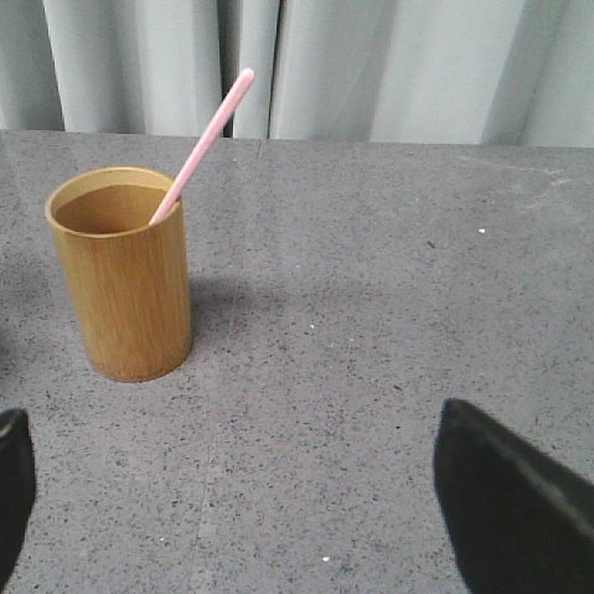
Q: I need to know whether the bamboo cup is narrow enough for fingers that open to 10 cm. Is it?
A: yes
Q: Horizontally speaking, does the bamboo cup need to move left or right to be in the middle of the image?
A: right
